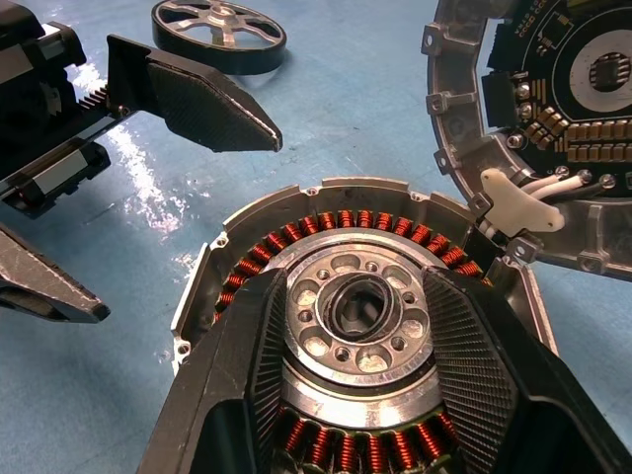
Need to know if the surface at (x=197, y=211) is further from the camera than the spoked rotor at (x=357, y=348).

Yes

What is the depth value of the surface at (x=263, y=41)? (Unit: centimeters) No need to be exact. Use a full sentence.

Looking through the camera, the surface at (x=263, y=41) is about 27 centimeters away.

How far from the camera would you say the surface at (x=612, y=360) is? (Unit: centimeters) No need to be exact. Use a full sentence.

The range from the camera to the surface at (x=612, y=360) is 12 centimeters.

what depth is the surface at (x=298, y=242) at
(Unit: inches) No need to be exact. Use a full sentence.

From the lens, the surface at (x=298, y=242) is about 5 inches away.

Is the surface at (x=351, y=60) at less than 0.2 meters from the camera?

No

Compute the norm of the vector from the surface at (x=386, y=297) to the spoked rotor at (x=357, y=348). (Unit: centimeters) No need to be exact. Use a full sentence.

A straight line from the surface at (x=386, y=297) to the spoked rotor at (x=357, y=348) would be 2 centimeters long.

